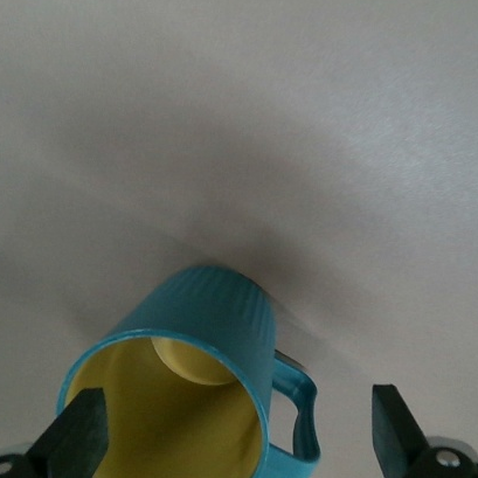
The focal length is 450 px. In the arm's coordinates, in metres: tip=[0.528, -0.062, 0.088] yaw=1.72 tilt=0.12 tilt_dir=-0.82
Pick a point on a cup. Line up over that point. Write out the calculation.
Cup: pixel (187, 368)
Spot straight below the gripper: (239, 394)
Error right in the picture: about -0.043 m
Error up in the picture: about -0.034 m (measured in the arm's xy plane; from this camera angle, the point appears above the landing spot)
Picture right, in the arm's axes = (cos(yaw), sin(yaw)) = (cos(1.72), sin(1.72)) = (-0.149, 0.989)
Picture up, in the arm's axes = (-sin(yaw), cos(yaw)) = (-0.989, -0.149)
Move = error right * picture right + error up * picture up = -0.043 * (-0.149, 0.989) + (-0.034) * (-0.989, -0.149) = (0.040, -0.037) m
Target = tip + move = (0.528, -0.062) + (0.040, -0.037) = (0.568, -0.099) m
Distance to move = sqrt(0.040^2 + (-0.037)^2) = 0.054 m
Lined up to begin with (within 0.02 m)? 0.054 >= 0.02, so no
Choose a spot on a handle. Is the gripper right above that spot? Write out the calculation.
Handle: pixel (288, 470)
Spot straight below the gripper: (239, 394)
Error right in the picture: about 0.016 m
Error up in the picture: about -0.053 m
Picture right, in the arm's axes = (cos(yaw), sin(yaw)) = (cos(1.72), sin(1.72)) = (-0.149, 0.989)
Picture up, in the arm's axes = (-sin(yaw), cos(yaw)) = (-0.989, -0.149)
Move = error right * picture right + error up * picture up = 0.016 * (-0.149, 0.989) + (-0.053) * (-0.989, -0.149) = (0.050, 0.024) m
Target = tip + move = (0.528, -0.062) + (0.050, 0.024) = (0.578, -0.038) m
Distance to move = sqrt(0.050^2 + 0.024^2) = 0.055 m
Lined up (within 0.02 m)? 0.055 >= 0.02, so no
